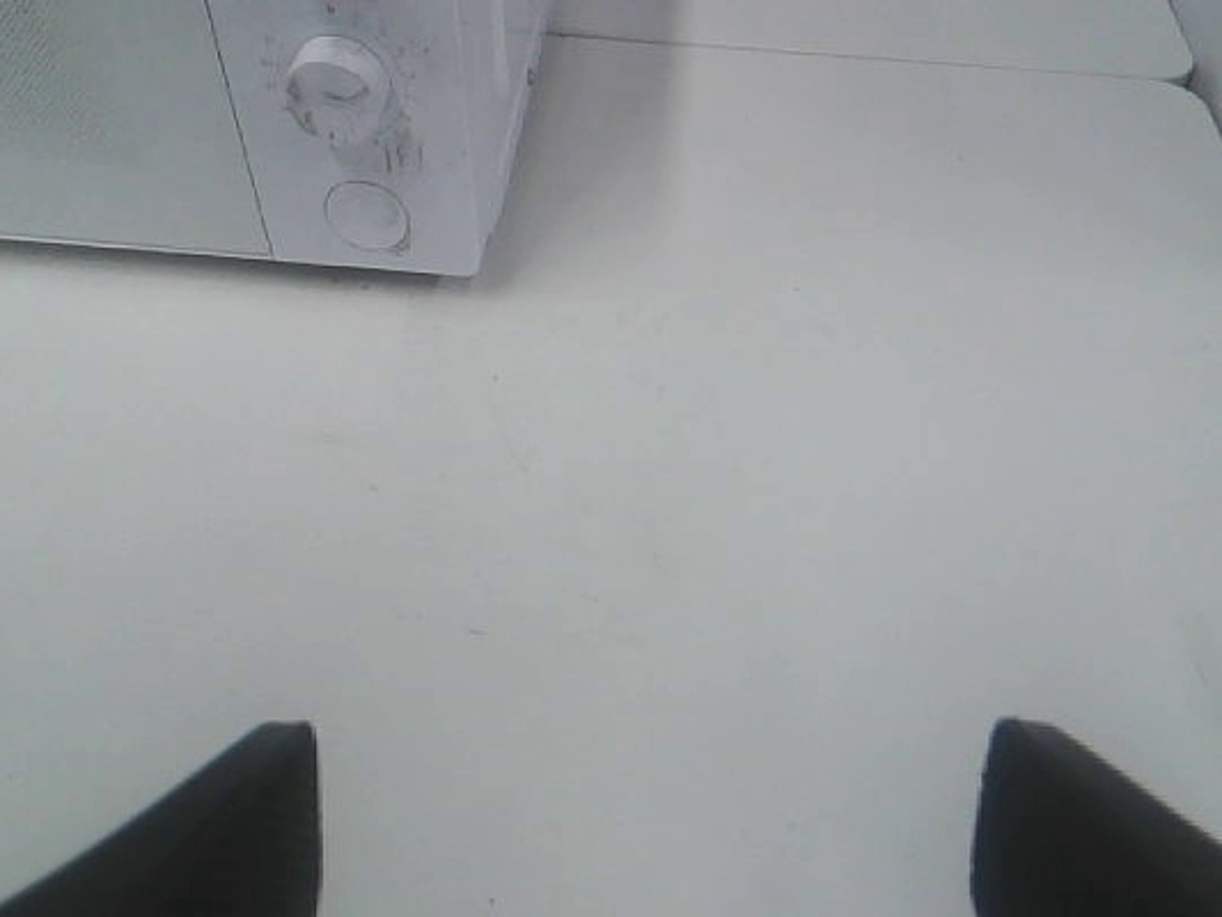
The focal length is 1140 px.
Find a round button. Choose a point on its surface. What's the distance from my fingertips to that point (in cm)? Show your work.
Where the fingertips would meet: at (654, 804), depth ≈ 12.0 cm
Round button: at (367, 212), depth ≈ 49.2 cm
Forward = object depth - fingertip depth = 49.2 - 12.0 = 37.2 cm
Right of the fingertips ≈ -12.2 cm
Down from the fingertips ≈ -15.7 cm
Total distance = √(forward² + right² + down²) = √(37.2² + (-12.2)² + (-15.7)²) = 42.2 cm
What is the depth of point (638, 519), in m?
0.45
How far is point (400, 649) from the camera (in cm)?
41.0
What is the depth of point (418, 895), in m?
0.35
